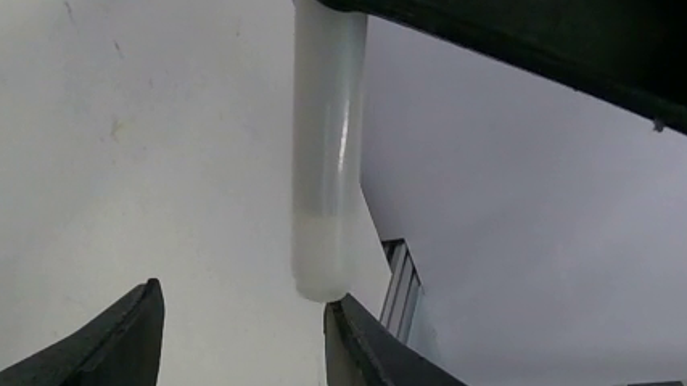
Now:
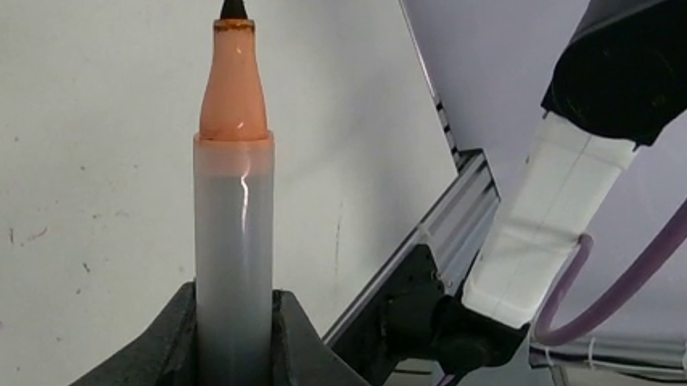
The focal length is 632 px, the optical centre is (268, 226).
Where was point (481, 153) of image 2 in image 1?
[403, 243]
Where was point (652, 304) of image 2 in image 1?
[566, 370]
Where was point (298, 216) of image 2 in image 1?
out of view
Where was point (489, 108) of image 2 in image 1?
[416, 200]
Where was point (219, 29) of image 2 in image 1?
moved
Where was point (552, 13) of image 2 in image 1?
[485, 113]
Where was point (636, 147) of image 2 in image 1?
moved
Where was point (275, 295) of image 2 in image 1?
on the gripper
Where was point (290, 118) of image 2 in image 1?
[269, 275]
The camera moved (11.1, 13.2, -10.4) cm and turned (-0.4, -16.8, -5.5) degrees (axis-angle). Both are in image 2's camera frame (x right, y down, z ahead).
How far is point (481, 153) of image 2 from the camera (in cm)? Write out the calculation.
In image 1: (403, 243)
Lens distortion: small
Corrected for the turn = (403, 243) rotated by (0.4, 16.8, 5.5) degrees = (613, 264)
Parallax in x = 613 - 481 = 132 px
Pixels from centre = 613 - 268 = 345 px
Depth = (focal length · move right - pixels from centre · move ahead) / parallax = (632 · 11.1 - 345 · (-10.4)) / 132 = (7015.2 - (-3588)) / 132 = 10603.2 / 132 = 80.3 cm
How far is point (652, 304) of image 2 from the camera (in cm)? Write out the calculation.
In image 1: (566, 370)
Lens distortion: small
Corrected for the turn = (566, 370) rotated by (0.4, 16.8, 5.5) degrees = (816, 439)
Parallax in x = 816 - 652 = 164 px
Pixels from centre = 816 - 268 = 548 px
Depth = (focal length · move right - pixels from centre · move ahead) / parallax = (632 · 11.1 - 548 · (-10.4)) / 164 = (7015.2 - (-5699.2)) / 164 = 12714.4 / 164 = 77.5 cm
